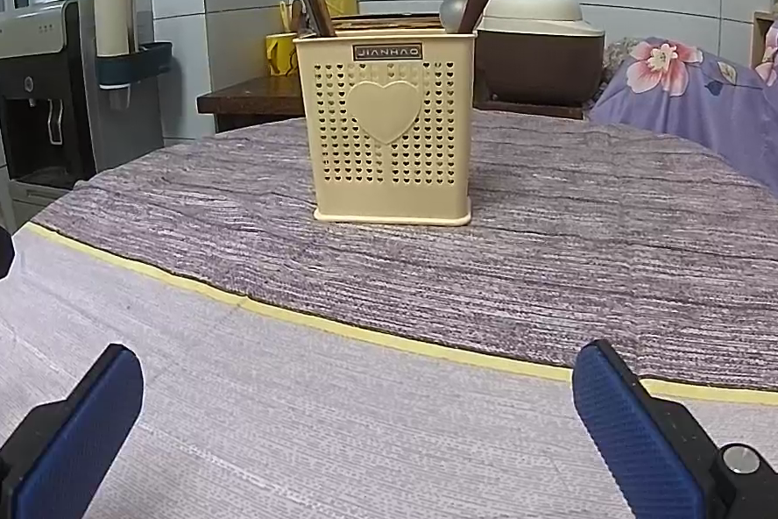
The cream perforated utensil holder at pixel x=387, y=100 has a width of 13 cm.
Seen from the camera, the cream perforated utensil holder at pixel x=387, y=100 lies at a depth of 41 cm.
